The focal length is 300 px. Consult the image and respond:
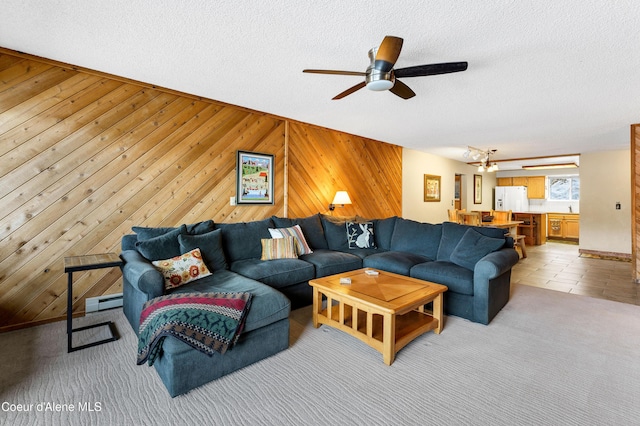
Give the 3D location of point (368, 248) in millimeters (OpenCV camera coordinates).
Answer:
(719, 526, 4418)

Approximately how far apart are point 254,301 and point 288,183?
108 inches

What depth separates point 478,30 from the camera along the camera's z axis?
2152mm

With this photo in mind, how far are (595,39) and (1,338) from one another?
5389 millimetres

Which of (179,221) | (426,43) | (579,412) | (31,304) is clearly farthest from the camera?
(179,221)

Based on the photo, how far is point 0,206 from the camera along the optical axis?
2631 millimetres

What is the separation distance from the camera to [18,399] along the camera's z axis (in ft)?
5.87

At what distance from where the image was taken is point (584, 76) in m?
2.90

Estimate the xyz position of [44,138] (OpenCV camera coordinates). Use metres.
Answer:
(-2.60, -0.70, 2.81)

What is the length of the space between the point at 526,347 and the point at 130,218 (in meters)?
4.07

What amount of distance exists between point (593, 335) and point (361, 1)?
3.44 metres

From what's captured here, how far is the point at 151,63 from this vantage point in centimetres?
283

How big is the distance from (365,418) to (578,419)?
120cm

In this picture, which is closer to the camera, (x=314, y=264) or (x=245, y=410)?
(x=245, y=410)

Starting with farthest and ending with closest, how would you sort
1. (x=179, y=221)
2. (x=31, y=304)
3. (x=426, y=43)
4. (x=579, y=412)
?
(x=179, y=221), (x=31, y=304), (x=426, y=43), (x=579, y=412)

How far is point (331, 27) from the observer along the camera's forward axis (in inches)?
85.6

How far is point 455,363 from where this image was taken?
7.31ft

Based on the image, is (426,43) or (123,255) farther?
(123,255)

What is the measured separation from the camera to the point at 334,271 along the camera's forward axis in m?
3.62

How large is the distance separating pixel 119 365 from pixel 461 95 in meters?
4.22

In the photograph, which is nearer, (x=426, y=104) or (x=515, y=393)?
(x=515, y=393)

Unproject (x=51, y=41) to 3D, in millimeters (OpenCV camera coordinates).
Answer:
(-2233, -1426, 2479)

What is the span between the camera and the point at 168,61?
2.79 meters
